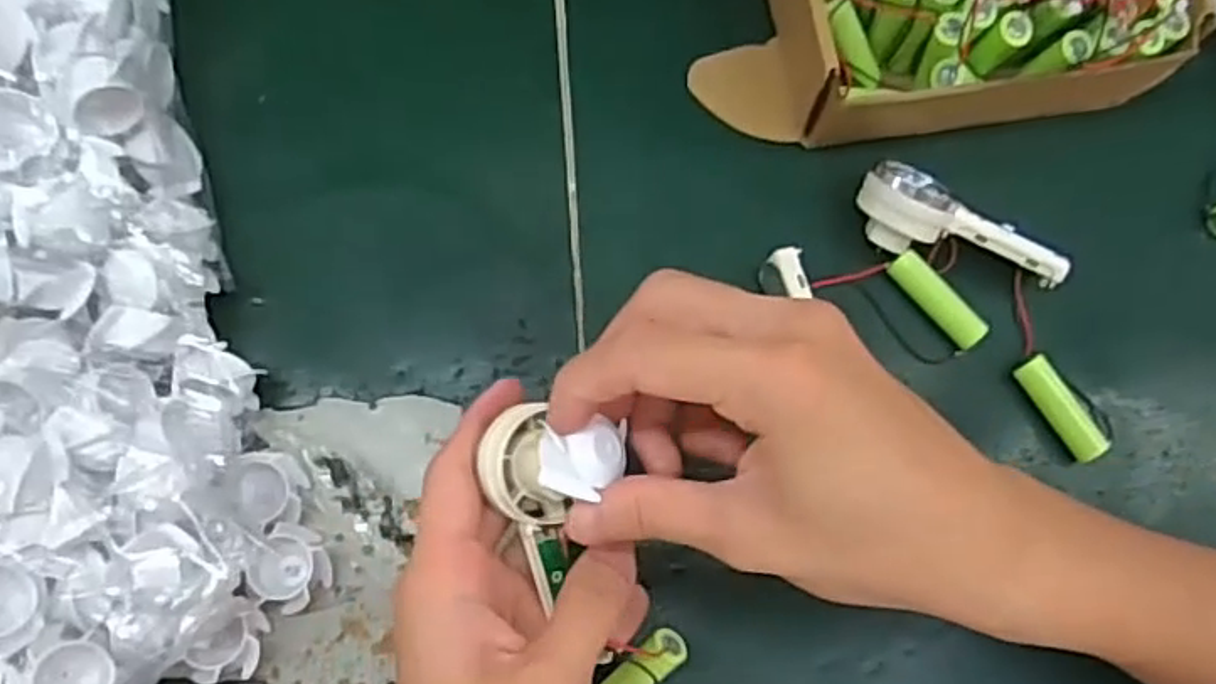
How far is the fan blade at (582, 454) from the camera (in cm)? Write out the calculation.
Edges: (539, 459), (628, 459)
Real size ≈ 2.7 cm
Size in pixels = 628 − 539 = 89 px
Focal length ≈ 950 px
Depth = focal length × real size ÷ size in pixels = 950 × 2.7 ÷ 89 = 28.8 cm
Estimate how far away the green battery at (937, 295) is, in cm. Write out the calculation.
Edges: (896, 256), (978, 345)
Real size ≈ 5.3 cm
Size in pixels = √((978 − 896)² + (345 − 256)²) = 121 px
Depth = focal length × real size ÷ size in pixels = 950 × 5.3 ÷ 121 = 41.6 cm
